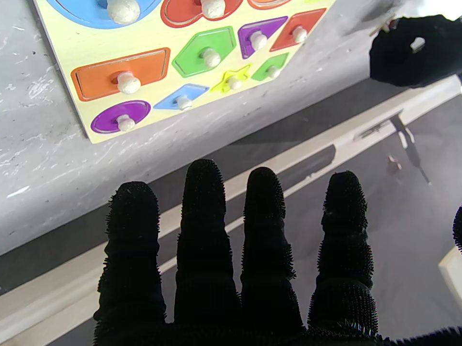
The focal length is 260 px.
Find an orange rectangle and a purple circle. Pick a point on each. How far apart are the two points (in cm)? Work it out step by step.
Orange rectangle: at (95, 77), depth ~ 15.7 cm
Purple circle: at (137, 108), depth ~ 21.9 cm
Gap in the image plane ~ 0.5 cm
Depth gap = 21.9 - 15.7 = 6.2 cm
Total distance = sqrt(gap in the image plane**2 + depth gap**2) = sqrt(0.5**2 + 6.2**2) = 6.2 cm
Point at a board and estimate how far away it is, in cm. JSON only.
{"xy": [157, 56], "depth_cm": 17.3}
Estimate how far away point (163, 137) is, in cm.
33.0
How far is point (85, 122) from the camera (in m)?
0.195
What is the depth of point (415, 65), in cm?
34.1
